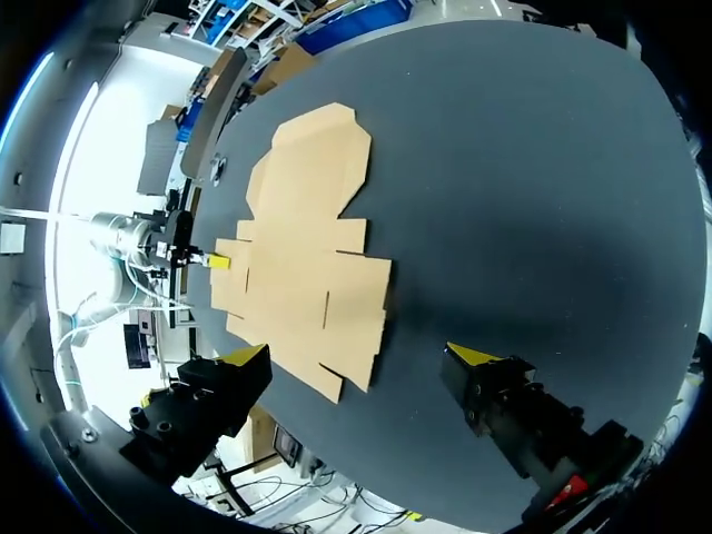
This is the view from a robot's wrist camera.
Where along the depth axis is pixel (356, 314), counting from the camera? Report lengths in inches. 9.7 inches
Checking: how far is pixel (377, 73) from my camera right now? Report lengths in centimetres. 25.7 centimetres
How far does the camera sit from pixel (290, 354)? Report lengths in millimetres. 308 millimetres
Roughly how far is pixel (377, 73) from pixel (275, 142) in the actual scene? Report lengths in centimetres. 23.4 centimetres
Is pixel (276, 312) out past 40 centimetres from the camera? no
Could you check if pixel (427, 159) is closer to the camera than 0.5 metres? yes
